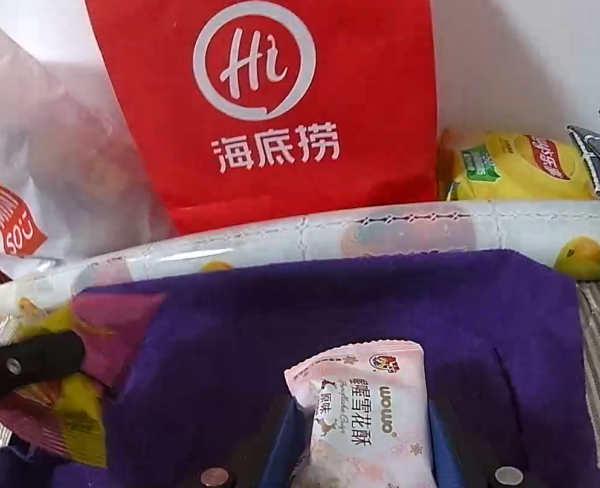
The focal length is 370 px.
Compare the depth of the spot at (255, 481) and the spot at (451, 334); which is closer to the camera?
spot at (255, 481)
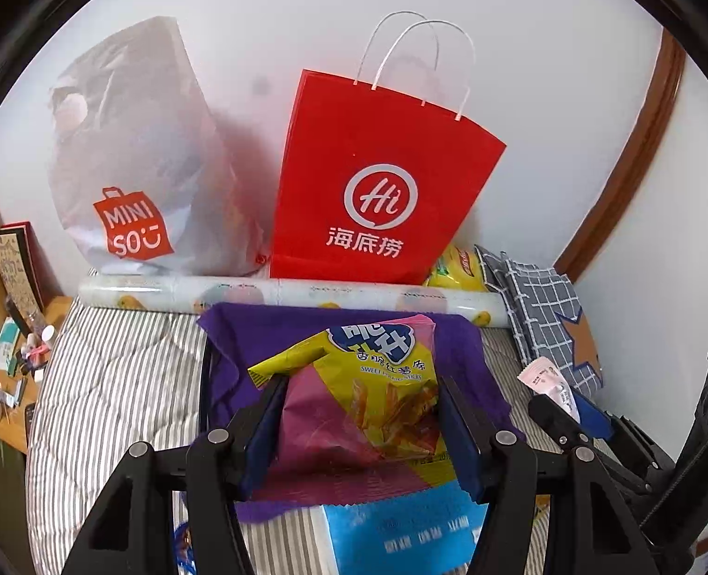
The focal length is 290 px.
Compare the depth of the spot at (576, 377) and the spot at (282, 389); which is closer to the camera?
spot at (282, 389)
